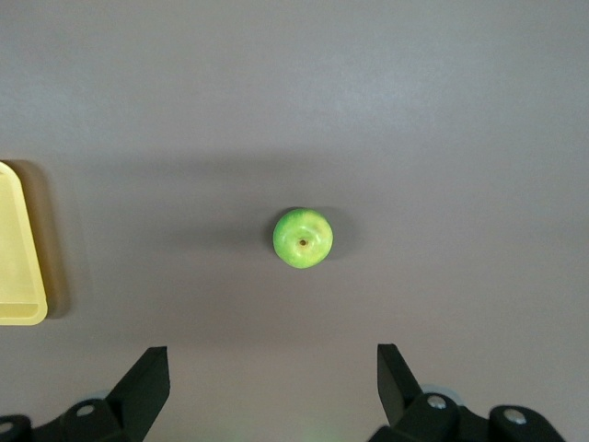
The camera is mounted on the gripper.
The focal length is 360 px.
camera to the apple @ (303, 238) distance pls
Approx. 18.4 inches
Estimate the distance between the camera and pixel (292, 145).
Approx. 19.7 inches
Given pixel (283, 416) and pixel (277, 156), return the one farther from the camera.
Pixel (283, 416)
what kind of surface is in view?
plain, smooth grey surface
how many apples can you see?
There is one apple.
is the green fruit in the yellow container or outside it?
The green fruit is outside the yellow container, on the grey surface to its right.
